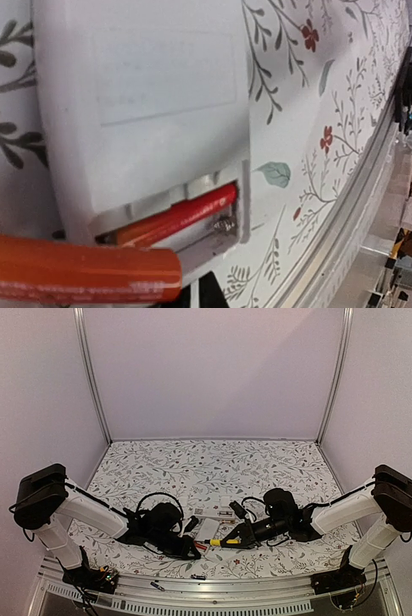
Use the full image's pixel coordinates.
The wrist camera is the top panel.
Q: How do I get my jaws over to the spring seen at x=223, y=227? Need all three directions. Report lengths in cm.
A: right 0.9, up 2.6, forward 0.2
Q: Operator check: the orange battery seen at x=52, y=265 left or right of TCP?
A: left
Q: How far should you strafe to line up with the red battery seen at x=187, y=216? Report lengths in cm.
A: left 0.2
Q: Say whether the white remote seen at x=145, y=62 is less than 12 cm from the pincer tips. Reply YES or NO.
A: YES
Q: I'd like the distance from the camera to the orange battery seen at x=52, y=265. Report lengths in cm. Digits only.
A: 4.6
